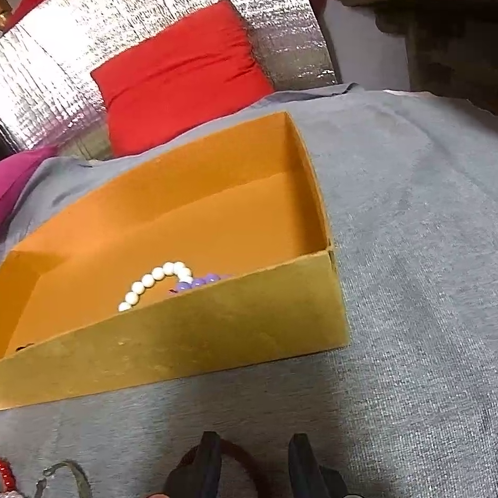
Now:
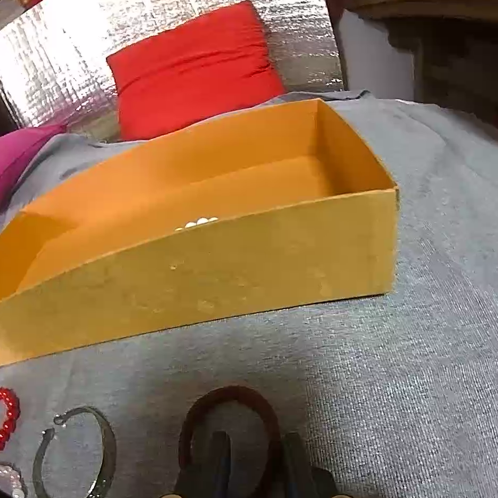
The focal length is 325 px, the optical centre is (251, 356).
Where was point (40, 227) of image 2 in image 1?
[32, 263]
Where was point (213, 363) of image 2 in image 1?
[174, 425]
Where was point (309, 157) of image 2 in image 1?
[284, 175]
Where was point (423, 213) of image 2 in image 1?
[400, 238]
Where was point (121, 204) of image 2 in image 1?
[104, 237]
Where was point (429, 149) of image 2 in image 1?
[414, 152]
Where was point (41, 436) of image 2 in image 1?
[39, 482]
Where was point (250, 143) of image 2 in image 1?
[221, 167]
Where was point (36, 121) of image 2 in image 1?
[29, 141]
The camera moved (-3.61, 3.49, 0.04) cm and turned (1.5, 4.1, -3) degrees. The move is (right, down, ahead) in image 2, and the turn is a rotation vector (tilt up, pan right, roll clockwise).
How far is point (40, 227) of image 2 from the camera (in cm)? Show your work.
Same point in image 1: (32, 263)
Lens distortion: too large to triangulate
Depth by eye ~ 32.1 cm
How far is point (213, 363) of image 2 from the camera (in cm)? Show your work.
Same point in image 1: (174, 425)
Lens distortion: small
Without the rotation = (174, 425) rotated by (-1.5, -4.1, 3) degrees = (145, 431)
Disparity in x = 145 - 213 = -68 px
Pixels from centre = 145 - 251 = -106 px
Depth = (focal length * move right - pixels from centre * move ahead) / disparity = (325 * (-3.61) - (-106) * 0.04) / (-68) = (-1173.25 - (-4.24)) / (-68) = -1169.01 / (-68) = 17.2 cm
